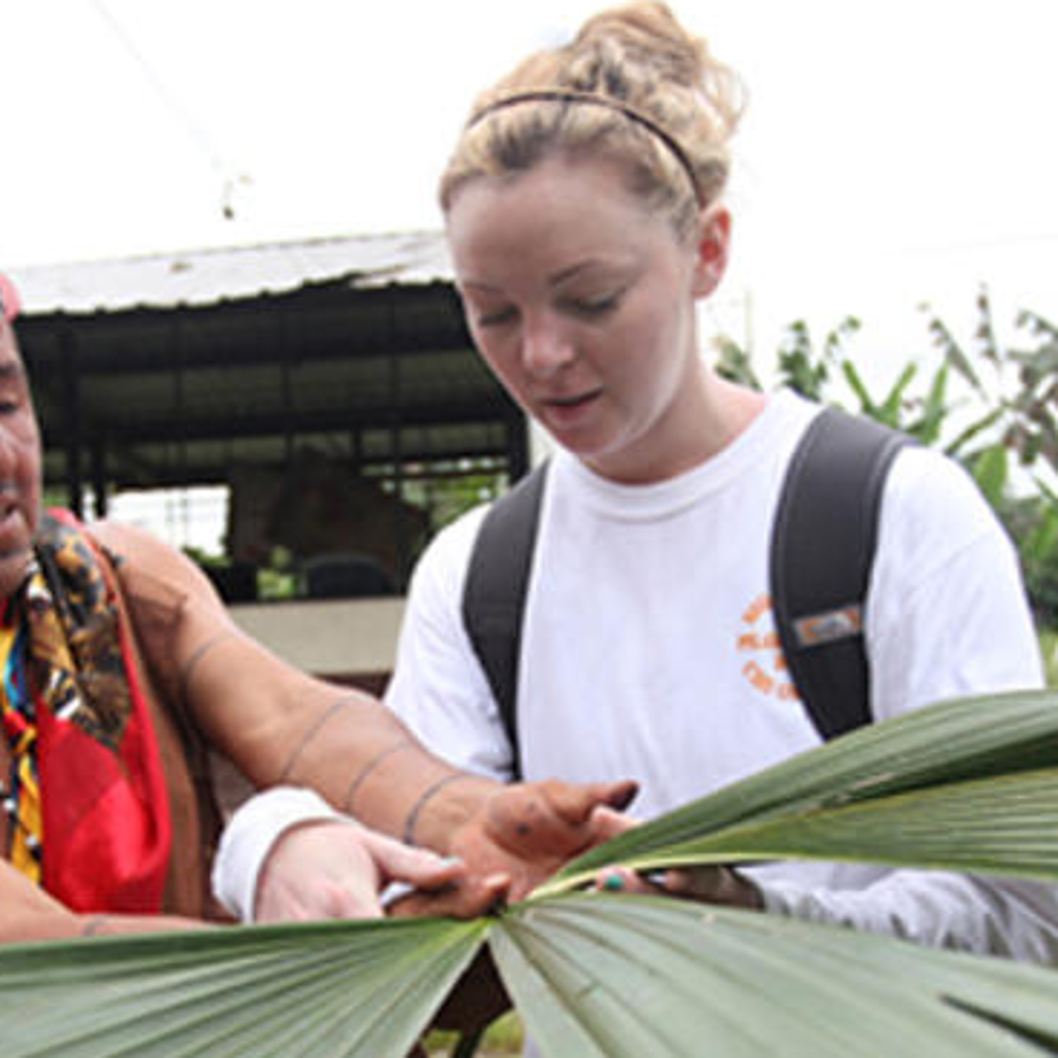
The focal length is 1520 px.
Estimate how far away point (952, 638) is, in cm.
97.1
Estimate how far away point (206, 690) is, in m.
1.053
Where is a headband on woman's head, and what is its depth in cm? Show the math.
Pixel: (598, 102)
Opposite edges: (485, 102), (696, 165)
Apparent span = sqrt((696 - 485)^2 + (165 - 102)^2) = 220 px
Real span ≈ 15.0 cm
Distance from the camera = focal length * real span / apparent span = 1520 * 15.0 / 220 = 103.6 cm
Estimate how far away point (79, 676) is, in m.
0.982
